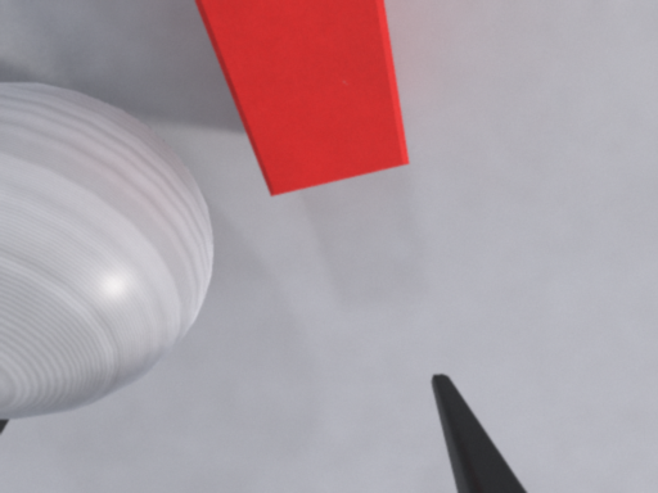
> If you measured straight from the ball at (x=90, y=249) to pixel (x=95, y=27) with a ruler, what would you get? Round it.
around 6 cm
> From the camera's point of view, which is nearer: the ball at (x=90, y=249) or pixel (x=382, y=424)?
the ball at (x=90, y=249)
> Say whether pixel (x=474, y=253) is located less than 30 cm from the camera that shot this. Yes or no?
yes
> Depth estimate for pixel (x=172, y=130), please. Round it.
around 11 cm
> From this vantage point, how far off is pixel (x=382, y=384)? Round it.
around 18 cm
